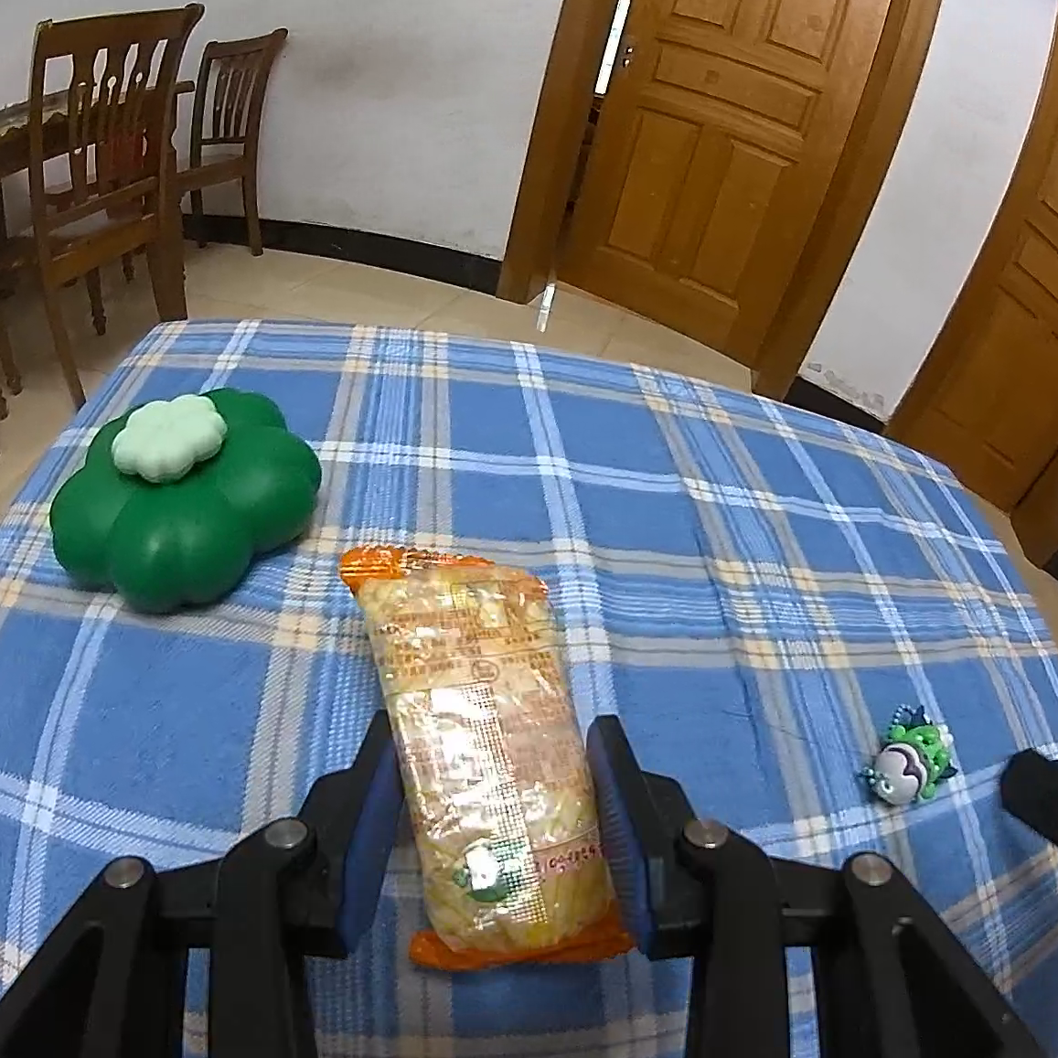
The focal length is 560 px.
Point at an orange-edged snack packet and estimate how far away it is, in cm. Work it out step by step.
Location: (462, 633)
Endpoints: (400, 767), (577, 735)
Size in pixels = sqrt((577 - 400)**2 + (767 - 735)**2) = 180 px
Actual size ~ 3.7 cm
Distance = focal length * actual size / size in pixels = 560 * 3.7 / 180 = 11.5 cm
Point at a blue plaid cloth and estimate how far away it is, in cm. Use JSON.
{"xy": [762, 575], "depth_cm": 20.6}
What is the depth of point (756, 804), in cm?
14.4
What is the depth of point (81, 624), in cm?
13.9
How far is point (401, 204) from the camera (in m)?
1.537
